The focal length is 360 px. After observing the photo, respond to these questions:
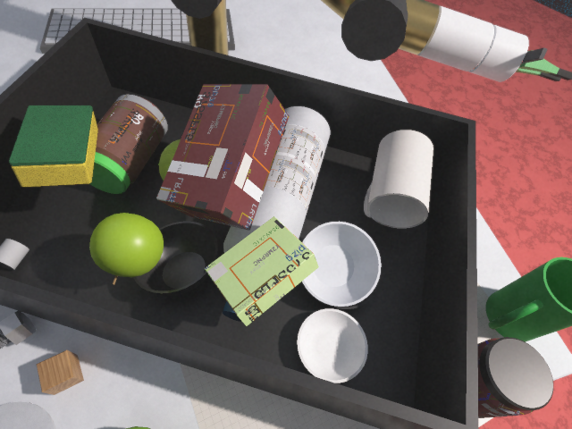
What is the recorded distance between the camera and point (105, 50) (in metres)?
0.578

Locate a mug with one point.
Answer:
[537,301]

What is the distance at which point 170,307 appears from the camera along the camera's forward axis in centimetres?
44.9

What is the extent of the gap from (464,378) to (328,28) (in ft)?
2.445

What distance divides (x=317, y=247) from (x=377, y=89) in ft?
1.295

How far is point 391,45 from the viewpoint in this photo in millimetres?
464

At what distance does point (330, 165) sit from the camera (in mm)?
594

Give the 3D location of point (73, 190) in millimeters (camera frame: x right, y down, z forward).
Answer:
(-308, -34, 523)

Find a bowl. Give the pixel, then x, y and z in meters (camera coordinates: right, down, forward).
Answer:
[342,264], at (0.076, 0.066, 0.483)

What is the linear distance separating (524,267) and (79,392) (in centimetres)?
179.4

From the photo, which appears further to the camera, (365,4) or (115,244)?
(365,4)

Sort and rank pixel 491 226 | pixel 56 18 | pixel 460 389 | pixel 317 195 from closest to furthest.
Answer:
pixel 460 389
pixel 317 195
pixel 56 18
pixel 491 226

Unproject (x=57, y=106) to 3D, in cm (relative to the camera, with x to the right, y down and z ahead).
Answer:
(-28.2, -13.3, 44.6)

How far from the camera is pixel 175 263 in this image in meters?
0.474

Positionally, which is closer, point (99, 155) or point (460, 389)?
point (460, 389)

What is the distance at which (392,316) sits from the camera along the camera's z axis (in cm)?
47.0

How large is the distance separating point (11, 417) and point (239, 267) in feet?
0.933

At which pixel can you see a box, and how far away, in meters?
(261, 269), 0.358 meters

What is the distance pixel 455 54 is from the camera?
0.471m

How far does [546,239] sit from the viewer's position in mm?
1723
